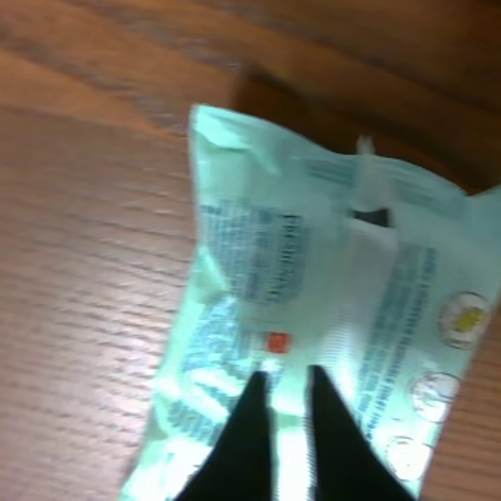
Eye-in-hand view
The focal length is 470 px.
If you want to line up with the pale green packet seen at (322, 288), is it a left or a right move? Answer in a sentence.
Relative to the end effector, the pale green packet seen at (322, 288) falls on the right.

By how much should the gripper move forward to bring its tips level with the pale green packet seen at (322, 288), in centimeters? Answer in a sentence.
The forward distance from the fingertips along the approach axis to the pale green packet seen at (322, 288) is 3.0cm.

